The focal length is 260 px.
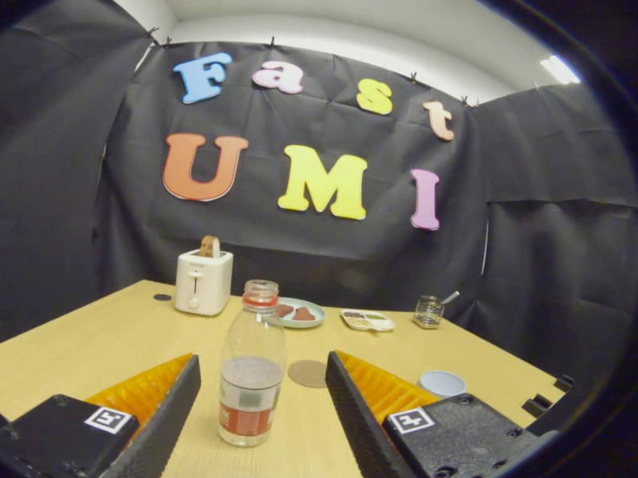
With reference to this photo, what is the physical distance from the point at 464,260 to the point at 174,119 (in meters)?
1.513

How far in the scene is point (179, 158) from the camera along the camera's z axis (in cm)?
84.3

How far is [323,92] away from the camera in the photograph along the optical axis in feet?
3.448

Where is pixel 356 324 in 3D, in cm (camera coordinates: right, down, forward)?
(11.3, 27.2, 70.0)

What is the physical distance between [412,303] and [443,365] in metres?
0.591

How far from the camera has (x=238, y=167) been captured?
2.981ft

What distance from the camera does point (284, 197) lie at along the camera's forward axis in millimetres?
948

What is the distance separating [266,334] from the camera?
0.674 ft

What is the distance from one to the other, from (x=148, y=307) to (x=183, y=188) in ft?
1.694

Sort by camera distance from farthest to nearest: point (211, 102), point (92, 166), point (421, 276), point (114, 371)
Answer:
point (421, 276) → point (211, 102) → point (92, 166) → point (114, 371)

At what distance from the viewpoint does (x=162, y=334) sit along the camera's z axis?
437 mm

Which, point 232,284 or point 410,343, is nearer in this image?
point 410,343

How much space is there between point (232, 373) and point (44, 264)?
834mm

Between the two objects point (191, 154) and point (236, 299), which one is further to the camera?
point (191, 154)

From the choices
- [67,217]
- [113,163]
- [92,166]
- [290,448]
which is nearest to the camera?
[290,448]

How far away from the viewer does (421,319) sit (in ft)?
2.578

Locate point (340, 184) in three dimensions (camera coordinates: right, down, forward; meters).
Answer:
(0.093, -0.248, 1.020)

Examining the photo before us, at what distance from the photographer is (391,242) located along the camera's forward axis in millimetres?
1059

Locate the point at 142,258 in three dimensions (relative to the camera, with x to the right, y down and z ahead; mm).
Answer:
(-645, 73, 803)

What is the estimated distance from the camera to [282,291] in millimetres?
921

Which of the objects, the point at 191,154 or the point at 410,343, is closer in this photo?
the point at 410,343

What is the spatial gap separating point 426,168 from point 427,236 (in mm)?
368

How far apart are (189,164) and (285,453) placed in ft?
3.293
